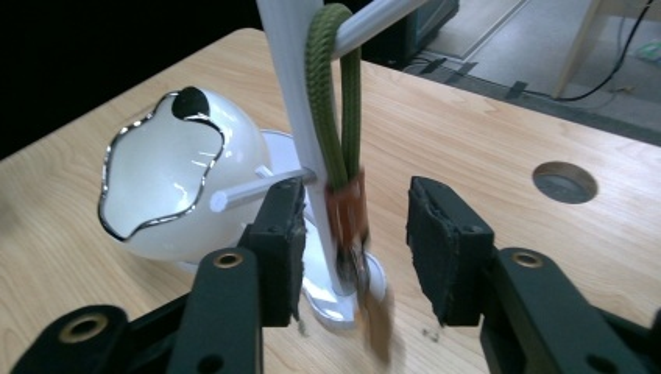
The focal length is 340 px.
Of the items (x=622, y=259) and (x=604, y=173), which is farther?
(x=604, y=173)

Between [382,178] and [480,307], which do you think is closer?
[480,307]

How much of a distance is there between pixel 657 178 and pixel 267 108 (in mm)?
393

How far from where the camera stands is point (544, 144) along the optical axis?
32.8 cm

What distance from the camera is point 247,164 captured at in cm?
23.2

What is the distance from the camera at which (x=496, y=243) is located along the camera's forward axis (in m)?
0.265

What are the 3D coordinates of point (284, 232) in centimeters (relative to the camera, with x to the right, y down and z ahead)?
(-1.0, 1.0, 7.3)

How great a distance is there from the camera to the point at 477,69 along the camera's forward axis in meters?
1.580

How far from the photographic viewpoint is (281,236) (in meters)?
0.073

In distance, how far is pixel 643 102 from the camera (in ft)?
4.262

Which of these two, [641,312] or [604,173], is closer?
[641,312]

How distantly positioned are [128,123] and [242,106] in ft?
0.517

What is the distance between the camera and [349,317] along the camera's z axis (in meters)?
0.229

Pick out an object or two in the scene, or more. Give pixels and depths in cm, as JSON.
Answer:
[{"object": "stand", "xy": [292, 86], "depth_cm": 11.5}, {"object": "brown leather tag", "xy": [348, 212], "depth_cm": 12.7}]

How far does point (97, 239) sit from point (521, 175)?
402 millimetres

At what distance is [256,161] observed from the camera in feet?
0.791

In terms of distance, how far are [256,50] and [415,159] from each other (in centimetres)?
34.0

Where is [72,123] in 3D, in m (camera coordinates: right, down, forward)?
(-0.359, -0.088, 0.470)
